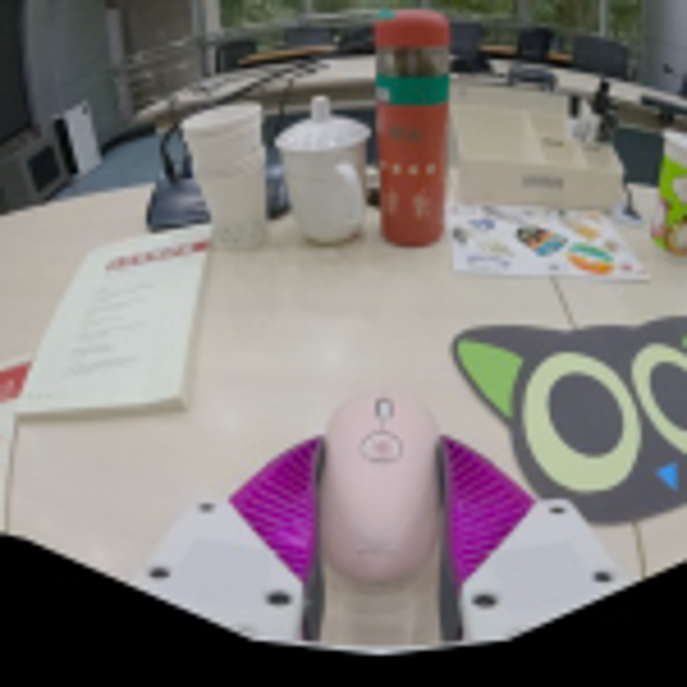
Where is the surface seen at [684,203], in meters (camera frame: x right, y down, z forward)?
(0.348, -0.131, 0.277)

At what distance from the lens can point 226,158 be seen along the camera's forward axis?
327 mm

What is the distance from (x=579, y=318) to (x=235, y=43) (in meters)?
4.627

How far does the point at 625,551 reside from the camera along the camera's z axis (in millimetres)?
157

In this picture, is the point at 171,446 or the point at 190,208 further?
the point at 190,208

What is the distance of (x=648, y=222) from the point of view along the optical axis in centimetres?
39.0

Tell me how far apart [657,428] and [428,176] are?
0.280m

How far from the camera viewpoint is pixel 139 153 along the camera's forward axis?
345.5 centimetres

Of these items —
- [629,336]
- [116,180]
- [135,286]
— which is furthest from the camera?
[116,180]

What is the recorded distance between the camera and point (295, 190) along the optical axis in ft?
1.163

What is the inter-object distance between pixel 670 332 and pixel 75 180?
14.996 ft

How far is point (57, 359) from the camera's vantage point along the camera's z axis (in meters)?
0.293

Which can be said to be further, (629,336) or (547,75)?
(547,75)

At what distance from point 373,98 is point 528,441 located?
1424mm

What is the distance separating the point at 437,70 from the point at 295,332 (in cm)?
24.4

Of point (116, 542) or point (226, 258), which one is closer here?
point (116, 542)

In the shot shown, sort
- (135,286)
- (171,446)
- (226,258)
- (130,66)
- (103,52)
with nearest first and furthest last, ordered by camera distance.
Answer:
(171,446) < (135,286) < (226,258) < (103,52) < (130,66)

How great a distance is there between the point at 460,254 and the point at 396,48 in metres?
0.200

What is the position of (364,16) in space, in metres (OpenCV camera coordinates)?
(0.142, -3.674, 3.418)

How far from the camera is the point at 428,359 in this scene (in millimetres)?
279

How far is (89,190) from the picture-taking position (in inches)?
112.78

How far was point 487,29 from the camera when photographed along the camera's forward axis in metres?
3.522

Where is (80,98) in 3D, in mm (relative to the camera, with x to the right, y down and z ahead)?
(-3161, -2624, 3155)
